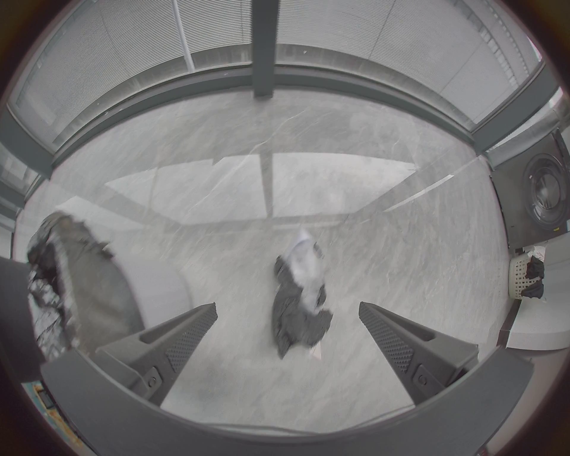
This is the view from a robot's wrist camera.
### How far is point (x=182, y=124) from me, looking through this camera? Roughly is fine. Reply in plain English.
From the viewpoint of this photo, point (x=182, y=124) is 36 centimetres away.

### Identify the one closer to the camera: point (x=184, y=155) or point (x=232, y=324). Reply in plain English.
Weighing point (x=184, y=155) against point (x=232, y=324) for camera distance, the nearer is point (x=232, y=324).

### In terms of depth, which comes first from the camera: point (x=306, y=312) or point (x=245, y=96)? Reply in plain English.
Checking point (x=306, y=312) against point (x=245, y=96), the one with less depth is point (x=306, y=312).

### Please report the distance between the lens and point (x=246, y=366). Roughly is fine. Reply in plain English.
Looking through the camera, point (x=246, y=366) is about 24 centimetres away.

